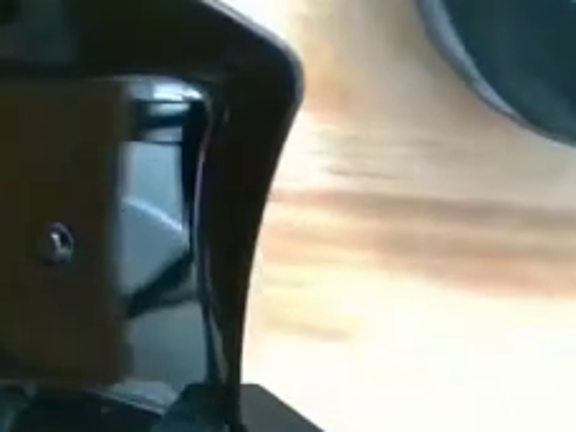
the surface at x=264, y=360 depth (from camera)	15.4 centimeters
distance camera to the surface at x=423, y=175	14.7 centimeters
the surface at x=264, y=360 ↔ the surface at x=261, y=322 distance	0.8 centimeters
